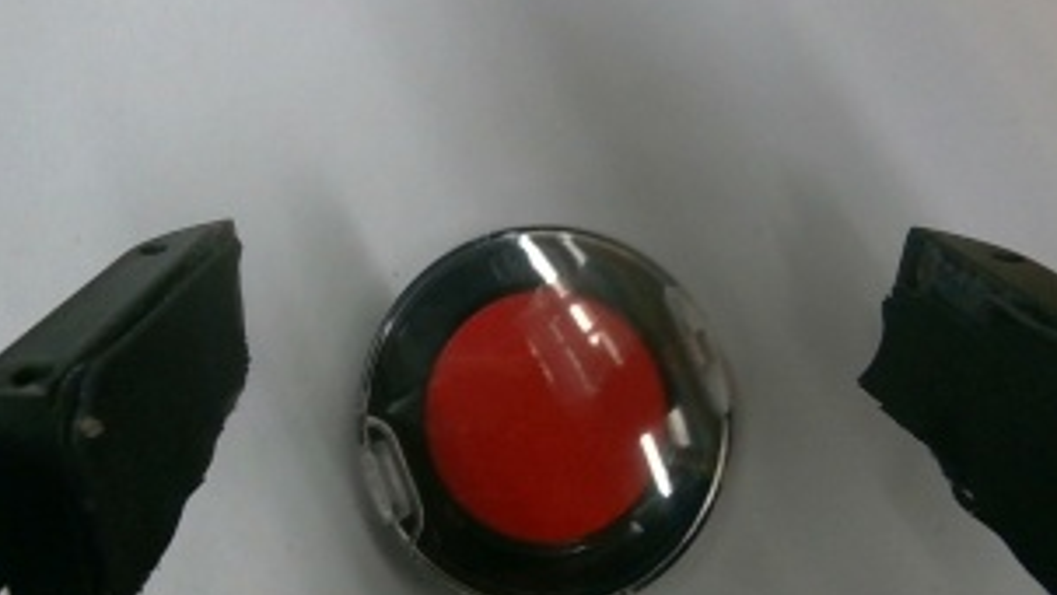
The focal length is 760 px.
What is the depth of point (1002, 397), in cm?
7.5
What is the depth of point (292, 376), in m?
0.13
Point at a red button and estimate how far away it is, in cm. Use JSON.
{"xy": [547, 414], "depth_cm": 12.6}
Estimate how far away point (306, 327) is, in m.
0.13
